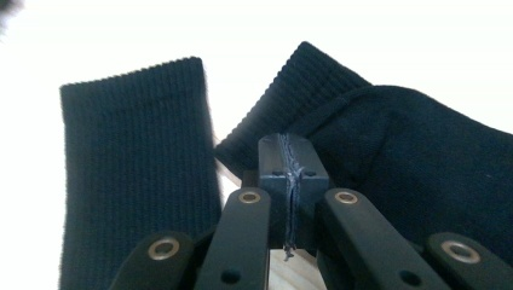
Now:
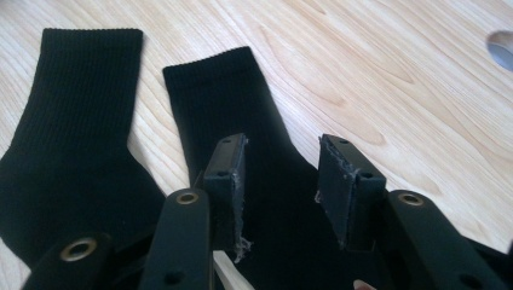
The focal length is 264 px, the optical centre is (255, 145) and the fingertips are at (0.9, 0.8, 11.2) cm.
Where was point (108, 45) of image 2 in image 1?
[156, 94]
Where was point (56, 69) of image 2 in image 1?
[90, 147]
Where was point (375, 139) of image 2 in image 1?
out of view
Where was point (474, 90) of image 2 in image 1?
out of view
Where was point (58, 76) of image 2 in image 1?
[97, 160]
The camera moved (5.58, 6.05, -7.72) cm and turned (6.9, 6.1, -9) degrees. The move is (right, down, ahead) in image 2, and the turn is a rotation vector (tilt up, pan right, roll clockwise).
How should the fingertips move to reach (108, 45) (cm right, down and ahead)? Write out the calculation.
In image 1: (156, 94)
Lens distortion: small
With the camera's turn undone = (156, 94) rotated by (-6.9, -6.1, 9) degrees = (132, 107)
Disparity in y = 107 - 45 = 62 px
Pixels from centre = 107 - 145 = -38 px
Depth = (focal length * move down - pixels from centre * move ahead) / disparity = (264 * 6.05 - (-38) * (-7.72)) / 62 = (1597.2 - 293.36) / 62 = 1303.84 / 62 = 21.0 cm
Right of the camera ~ -11.8 cm
Down from the camera ~ -8.1 cm
Offset = (right, down, depth) - fingertips = (-11.8, -8.1, 21.0) - (0.9, 0.8, 11.2) = (-12.7, -8.9, 9.8) cm
Is that point where the fingertips would close? no
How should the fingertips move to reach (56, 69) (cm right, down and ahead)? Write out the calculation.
In image 1: (90, 147)
Lens distortion: small
With the camera's turn undone = (90, 147) rotated by (-6.9, -6.1, 9) degrees = (47, 150)
Disparity in y = 150 - 69 = 81 px
Pixels from centre = 150 - 145 = 5 px
Depth = (focal length * move down - pixels from centre * move ahead) / disparity = (264 * 6.05 - 5 * (-7.72)) / 81 = (1597.2 - (-38.6)) / 81 = 1635.8 / 81 = 20.2 cm
Right of the camera ~ -15.5 cm
Down from the camera ~ -5.9 cm
Offset = (right, down, depth) - fingertips = (-15.5, -5.9, 20.2) - (0.9, 0.8, 11.2) = (-16.4, -6.7, 9.0) cm
Is that point where the fingertips would close? no
